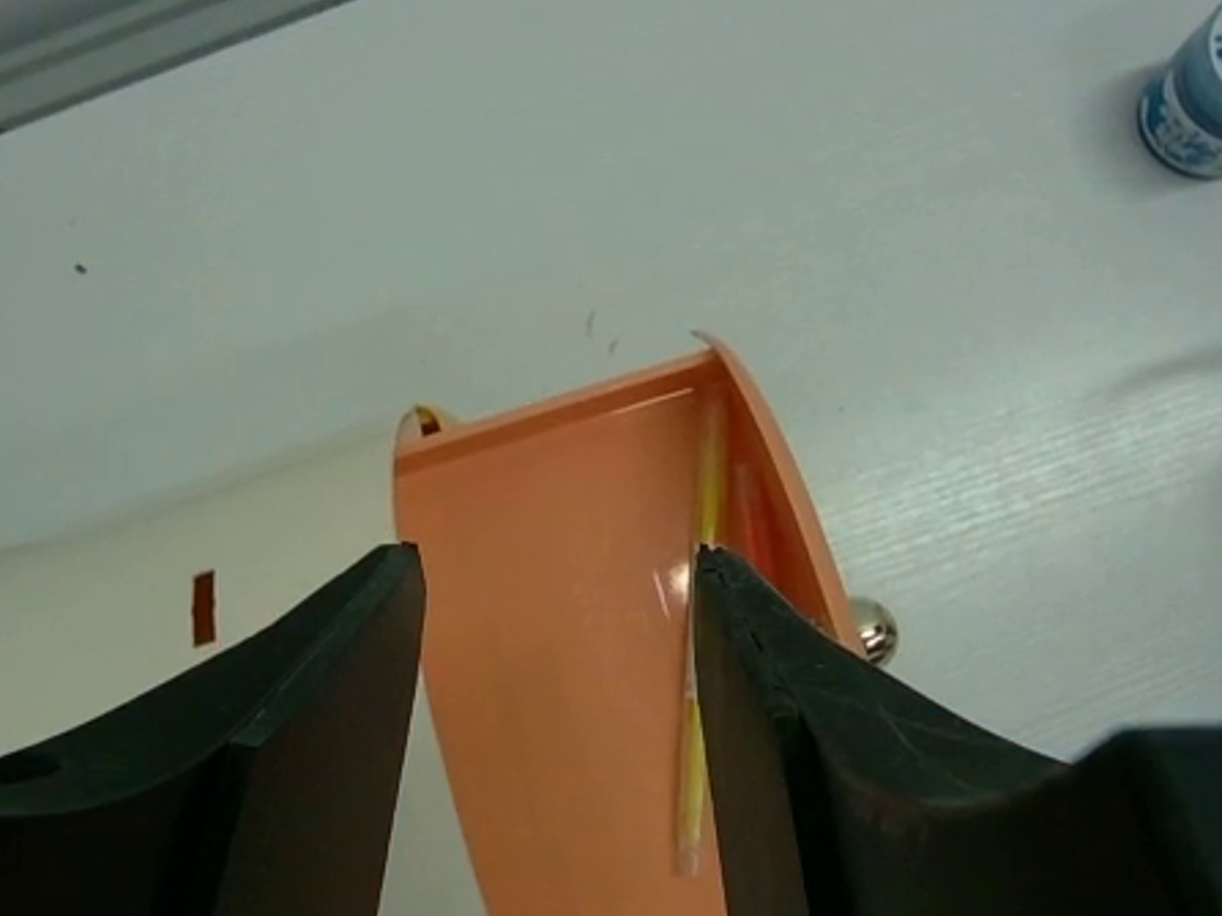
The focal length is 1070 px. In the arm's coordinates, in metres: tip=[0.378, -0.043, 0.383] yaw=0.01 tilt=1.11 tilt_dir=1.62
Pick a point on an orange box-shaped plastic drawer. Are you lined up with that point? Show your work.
Orange box-shaped plastic drawer: pixel (550, 520)
Spot straight below the gripper: (628, 639)
Error right in the picture ≈ -0.024 m
Error up in the picture ≈ 0.037 m
Picture right, in the arm's axes = (cos(yaw), sin(yaw)) = (cos(0.01), sin(0.01)) = (1.000, 0.010)
Picture up, in the arm's axes = (-sin(yaw), cos(yaw)) = (-0.010, 1.000)
Move = error right × picture right + error up × picture up = -0.024 × (1.000, 0.010) + 0.037 × (-0.010, 1.000) = (-0.024, 0.037) m
New position = tip + move = (0.378, -0.043) + (-0.024, 0.037) = (0.354, -0.006) m
Distance to move = √((-0.024)² + 0.037²) = 0.044 m
Lined up (within 0.02 m)? 0.044 ≥ 0.02, so no
